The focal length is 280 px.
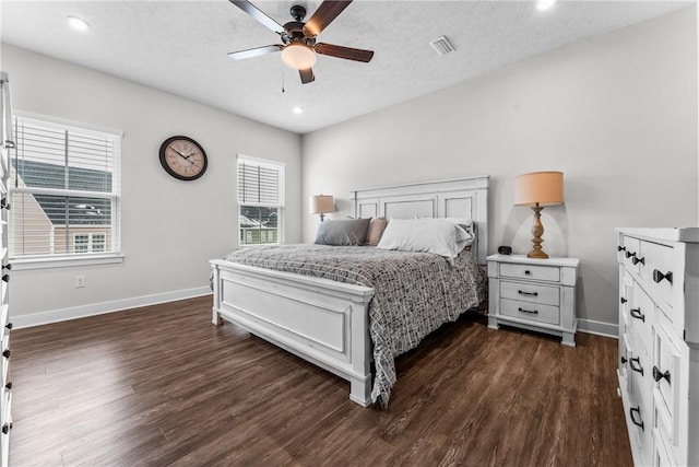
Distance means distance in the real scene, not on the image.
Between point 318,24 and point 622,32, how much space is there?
8.59ft

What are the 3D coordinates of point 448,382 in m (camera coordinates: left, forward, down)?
(-0.62, 1.79, 0.94)

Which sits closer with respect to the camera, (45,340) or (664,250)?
(664,250)

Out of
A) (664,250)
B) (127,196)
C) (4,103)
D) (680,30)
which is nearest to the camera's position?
(664,250)

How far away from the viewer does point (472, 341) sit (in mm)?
2391

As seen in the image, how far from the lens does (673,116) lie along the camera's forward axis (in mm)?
2246

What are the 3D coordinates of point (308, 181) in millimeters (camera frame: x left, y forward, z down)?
(744, 5156, -952)

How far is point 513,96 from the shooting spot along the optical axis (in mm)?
2975

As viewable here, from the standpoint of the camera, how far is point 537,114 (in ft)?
9.30

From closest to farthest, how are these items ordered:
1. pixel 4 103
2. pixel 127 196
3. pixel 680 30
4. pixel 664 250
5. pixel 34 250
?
pixel 664 250
pixel 4 103
pixel 680 30
pixel 34 250
pixel 127 196

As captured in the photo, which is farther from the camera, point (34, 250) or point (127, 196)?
point (127, 196)

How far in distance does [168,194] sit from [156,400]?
280 centimetres

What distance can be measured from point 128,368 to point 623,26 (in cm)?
473

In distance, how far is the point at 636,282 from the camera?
1.18m

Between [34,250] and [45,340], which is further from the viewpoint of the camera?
[34,250]

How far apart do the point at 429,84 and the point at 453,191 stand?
4.30 feet

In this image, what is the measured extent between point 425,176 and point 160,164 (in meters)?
3.37

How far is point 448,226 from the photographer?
268 centimetres

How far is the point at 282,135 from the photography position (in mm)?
4934

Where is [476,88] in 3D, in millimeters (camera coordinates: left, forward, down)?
(-1439, 3213, -1643)

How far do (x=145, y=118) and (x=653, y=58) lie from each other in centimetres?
508

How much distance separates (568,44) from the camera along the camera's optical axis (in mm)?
2660

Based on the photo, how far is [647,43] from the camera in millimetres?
2344
